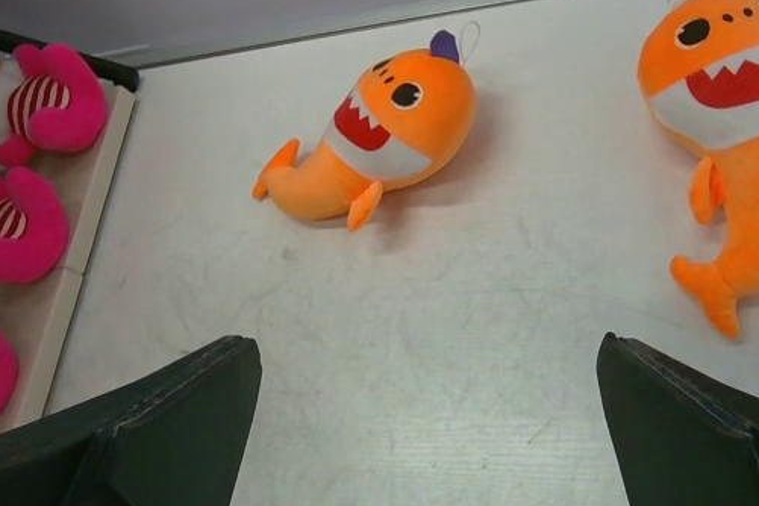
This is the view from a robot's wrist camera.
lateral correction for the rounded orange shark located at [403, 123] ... Left.
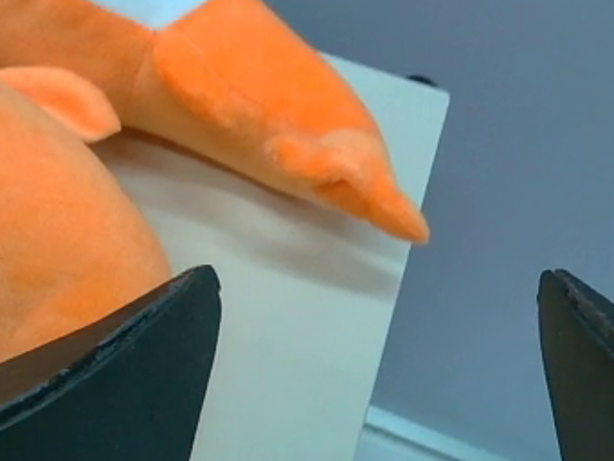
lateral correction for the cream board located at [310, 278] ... Left.
